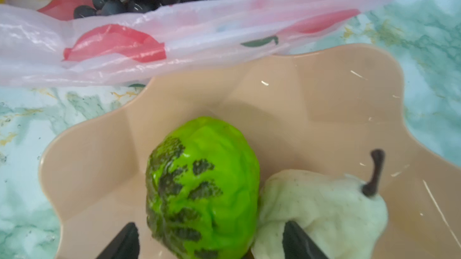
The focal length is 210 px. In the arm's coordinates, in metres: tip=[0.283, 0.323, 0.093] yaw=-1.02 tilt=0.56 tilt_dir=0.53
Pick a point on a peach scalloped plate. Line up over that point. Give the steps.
Peach scalloped plate: pixel (316, 99)
Going straight down, the gripper lands at: (206, 234)
Gap right in the image ≈ 0.071 m
Gap up in the image ≈ 0.064 m
Image right, in the arm's axes = (cos(yaw), sin(yaw)) = (cos(-1.02), sin(-1.02)) = (0.523, -0.852)
Image up, in the arm's axes = (-sin(yaw), cos(yaw)) = (0.852, 0.523)
Move = gap right × image right + gap up × image up = 0.071 × (0.523, -0.852) + 0.064 × (0.852, 0.523) = (0.092, -0.027) m
New position = tip + move = (0.283, 0.323) + (0.092, -0.027) = (0.375, 0.296) m
Distance to move = √(0.092² + (-0.027)²) = 0.096 m
Lined up before the move (within 0.02 m)? 0.096 ≥ 0.02, so no
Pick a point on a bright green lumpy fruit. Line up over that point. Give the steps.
Bright green lumpy fruit: pixel (204, 191)
Going straight down, the gripper lands at: (206, 234)
Gap right in the image ≈ -0.002 m
Gap up in the image ≈ 0.019 m
Image right, in the arm's axes = (cos(yaw), sin(yaw)) = (cos(-1.02), sin(-1.02)) = (0.523, -0.852)
Image up, in the arm's axes = (-sin(yaw), cos(yaw)) = (0.852, 0.523)
Move = gap right × image right + gap up × image up = -0.002 × (0.523, -0.852) + 0.019 × (0.852, 0.523) = (0.015, 0.012) m
New position = tip + move = (0.283, 0.323) + (0.015, 0.012) = (0.298, 0.335) m
Distance to move = √(0.015² + 0.012²) = 0.019 m
Lined up before the move (within 0.02 m)? 0.019 < 0.02, so yes
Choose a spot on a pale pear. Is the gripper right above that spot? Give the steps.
Pale pear: pixel (325, 213)
Going straight down, the gripper lands at: (206, 234)
Gap right in the image ≈ 0.055 m
Gap up in the image ≈ 0.008 m
Image right, in the arm's axes = (cos(yaw), sin(yaw)) = (cos(-1.02), sin(-1.02)) = (0.523, -0.852)
Image up, in the arm's axes = (-sin(yaw), cos(yaw)) = (0.852, 0.523)
Move = gap right × image right + gap up × image up = 0.055 × (0.523, -0.852) + 0.008 × (0.852, 0.523) = (0.036, -0.043) m
New position = tip + move = (0.283, 0.323) + (0.036, -0.043) = (0.319, 0.280) m
Distance to move = √(0.036² + (-0.043)²) = 0.056 m
Lined up (within 0.02 m)? 0.056 ≥ 0.02, so no
